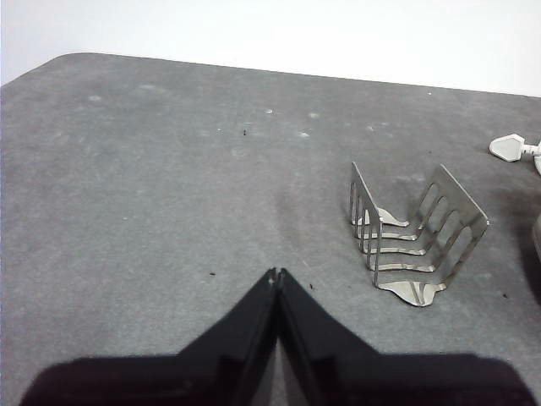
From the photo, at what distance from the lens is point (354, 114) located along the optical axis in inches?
22.32

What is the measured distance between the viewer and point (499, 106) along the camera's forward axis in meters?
0.662

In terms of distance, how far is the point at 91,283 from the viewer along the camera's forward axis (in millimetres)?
258

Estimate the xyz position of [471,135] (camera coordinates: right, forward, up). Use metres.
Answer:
(0.273, 0.542, 0.095)

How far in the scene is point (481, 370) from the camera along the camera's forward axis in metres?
0.054

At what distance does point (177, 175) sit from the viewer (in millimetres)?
381

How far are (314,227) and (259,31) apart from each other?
0.466 m

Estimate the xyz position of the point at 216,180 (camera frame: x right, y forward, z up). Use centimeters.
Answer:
(-6.0, 38.0, 2.3)

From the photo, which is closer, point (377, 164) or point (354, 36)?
point (377, 164)

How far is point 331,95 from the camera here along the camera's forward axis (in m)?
0.625

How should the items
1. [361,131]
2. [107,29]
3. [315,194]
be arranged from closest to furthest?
[315,194]
[361,131]
[107,29]

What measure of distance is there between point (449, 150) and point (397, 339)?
32.5 cm

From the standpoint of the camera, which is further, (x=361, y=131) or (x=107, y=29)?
(x=107, y=29)

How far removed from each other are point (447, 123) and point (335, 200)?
0.302 m

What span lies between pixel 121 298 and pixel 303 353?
0.205m

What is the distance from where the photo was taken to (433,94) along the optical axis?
2.235 feet

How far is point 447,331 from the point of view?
0.255 m

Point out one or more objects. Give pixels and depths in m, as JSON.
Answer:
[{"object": "rack", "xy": [414, 245], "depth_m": 0.327}]
